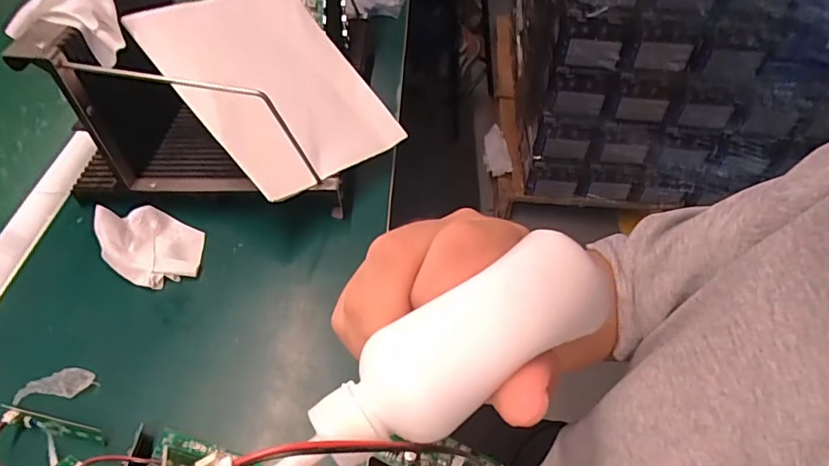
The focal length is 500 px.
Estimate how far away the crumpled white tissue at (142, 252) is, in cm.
47.9
